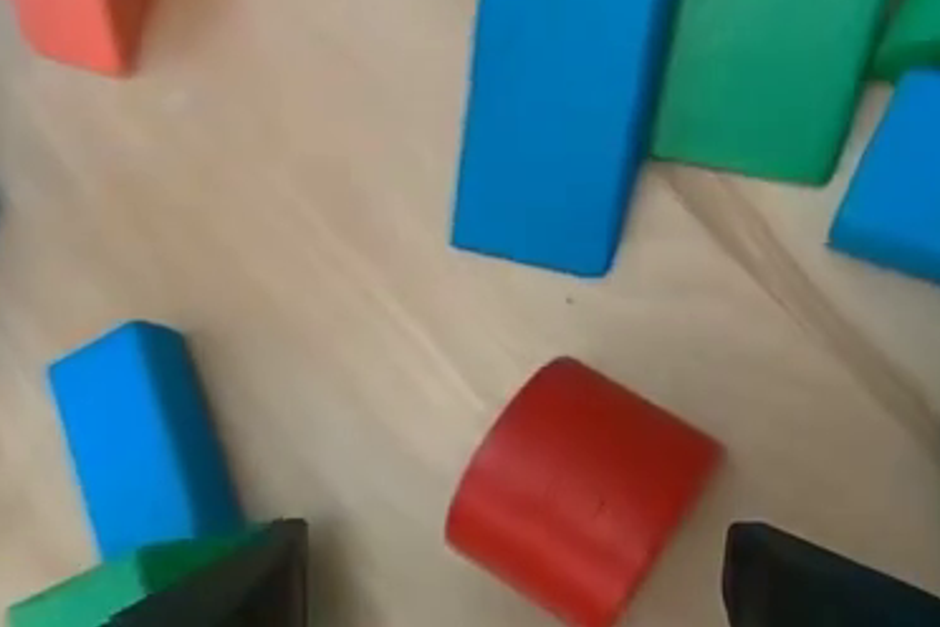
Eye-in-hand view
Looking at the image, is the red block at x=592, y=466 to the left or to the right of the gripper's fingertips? right
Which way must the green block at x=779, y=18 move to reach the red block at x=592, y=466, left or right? left
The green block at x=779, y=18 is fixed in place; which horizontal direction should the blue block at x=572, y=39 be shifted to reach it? right
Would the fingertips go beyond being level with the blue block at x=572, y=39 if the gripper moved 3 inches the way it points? Yes
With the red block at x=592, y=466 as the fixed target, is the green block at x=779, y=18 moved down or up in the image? down
